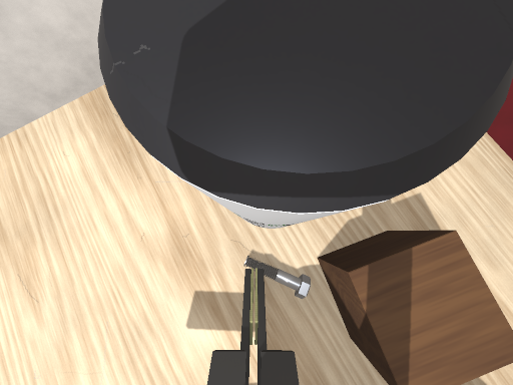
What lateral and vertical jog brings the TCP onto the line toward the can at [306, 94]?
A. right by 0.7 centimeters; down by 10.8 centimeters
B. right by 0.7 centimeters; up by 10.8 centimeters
B. right by 0.7 centimeters; up by 10.8 centimeters
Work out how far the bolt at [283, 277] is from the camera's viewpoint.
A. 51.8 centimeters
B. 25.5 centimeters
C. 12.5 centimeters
C. 12.5 centimeters
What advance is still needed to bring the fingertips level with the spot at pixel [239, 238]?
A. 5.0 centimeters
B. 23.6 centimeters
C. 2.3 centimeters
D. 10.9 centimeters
C. 2.3 centimeters
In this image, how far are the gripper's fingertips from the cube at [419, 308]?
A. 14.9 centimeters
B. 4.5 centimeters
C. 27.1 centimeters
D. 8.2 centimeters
D. 8.2 centimeters
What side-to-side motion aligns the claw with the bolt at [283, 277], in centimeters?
right by 1.8 centimeters
